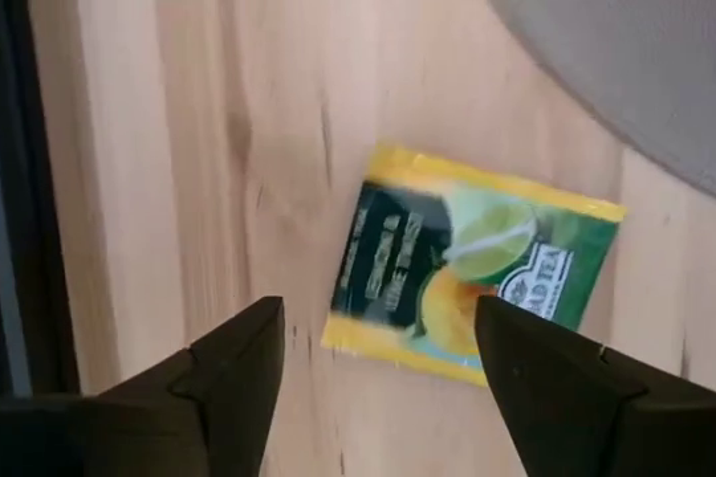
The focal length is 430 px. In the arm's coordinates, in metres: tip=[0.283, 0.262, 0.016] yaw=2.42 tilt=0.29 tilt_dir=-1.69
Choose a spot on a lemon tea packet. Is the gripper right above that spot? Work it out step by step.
Lemon tea packet: at (466, 232)
Going straight down, the gripper lands at: (390, 294)
Gap right in the image ≈ 0.023 m
Gap up in the image ≈ 0.019 m
Image right, in the arm's axes = (cos(yaw), sin(yaw)) = (cos(2.42), sin(2.42)) = (-0.751, 0.661)
Image up, in the arm's axes = (-sin(yaw), cos(yaw)) = (-0.661, -0.751)
Move = gap right × image right + gap up × image up = 0.023 × (-0.751, 0.661) + 0.019 × (-0.661, -0.751) = (-0.030, 0.001) m
New position = tip + move = (0.283, 0.262) + (-0.030, 0.001) = (0.253, 0.263) m
Length of the move = √((-0.030)² + 0.001²) = 0.030 m
Lined up (within 0.02 m)? 0.030 ≥ 0.02, so no
